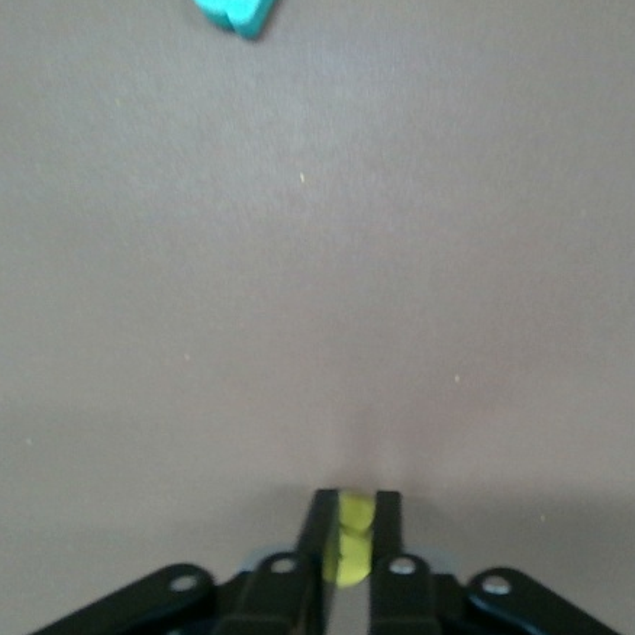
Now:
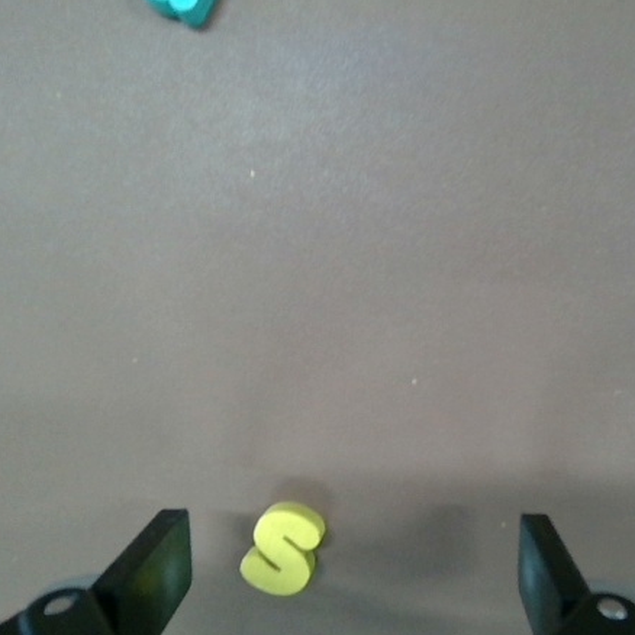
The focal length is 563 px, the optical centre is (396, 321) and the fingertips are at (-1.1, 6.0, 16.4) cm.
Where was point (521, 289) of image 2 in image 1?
[560, 289]
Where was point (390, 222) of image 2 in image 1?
[435, 224]
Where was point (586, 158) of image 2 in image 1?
[623, 164]
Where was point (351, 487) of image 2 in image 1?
[398, 482]
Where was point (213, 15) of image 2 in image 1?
[267, 27]
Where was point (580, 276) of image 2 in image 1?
[617, 277]
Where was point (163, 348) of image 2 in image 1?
[215, 345]
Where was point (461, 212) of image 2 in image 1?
[503, 215]
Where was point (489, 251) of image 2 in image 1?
[529, 253]
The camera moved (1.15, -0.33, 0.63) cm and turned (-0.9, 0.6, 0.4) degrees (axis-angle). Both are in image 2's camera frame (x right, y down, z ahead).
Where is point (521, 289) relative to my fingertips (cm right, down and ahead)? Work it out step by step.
Match in image 1: (560, 289)
Lens distortion: small
Without the rotation = (560, 289) rotated by (0.9, -0.6, -0.4) degrees = (554, 279)
Disparity in x = 554 - 521 = 33 px
Pixels from centre = 554 - 396 = 158 px
Depth = (focal length × move right - pixels from centre × move ahead) / disparity = (563 × 1.15 - 158 × 0.63) / 33 = (647.45 - 99.54) / 33 = 547.91 / 33 = 16.6 cm
Right of the camera = (x - centre x) × depth / focal length = (521 - 396) × 16.6 / 563 = 3.7 cm
Down from the camera = (y - centre y) × depth / focal length = (289 - 321) × 16.6 / 563 = -0.9 cm
Offset = (right, down, depth) - fingertips = (3.7, -0.9, 16.6) - (-1.1, 6.0, 16.4) = (4.8, -6.9, 0.2) cm
Would the fingertips close on that exact spot? no
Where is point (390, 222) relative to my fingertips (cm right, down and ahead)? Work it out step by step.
Match in image 1: (435, 224)
Lens distortion: small
Without the rotation = (435, 224) rotated by (0.9, -0.6, -0.4) degrees = (428, 215)
Disparity in x = 428 - 390 = 38 px
Pixels from centre = 428 - 396 = 32 px
Depth = (focal length × move right - pixels from centre × move ahead) / disparity = (563 × 1.15 - 32 × 0.63) / 38 = (647.45 - 20.16) / 38 = 627.29 / 38 = 16.5 cm
Right of the camera = (x - centre x) × depth / focal length = (390 - 396) × 16.5 / 563 = -0.2 cm
Down from the camera = (y - centre y) × depth / focal length = (222 - 321) × 16.5 / 563 = -2.9 cm
Offset = (right, down, depth) - fingertips = (-0.2, -2.9, 16.5) - (-1.1, 6.0, 16.4) = (0.9, -8.9, 0.1) cm
Would the fingertips close on that exact spot? no
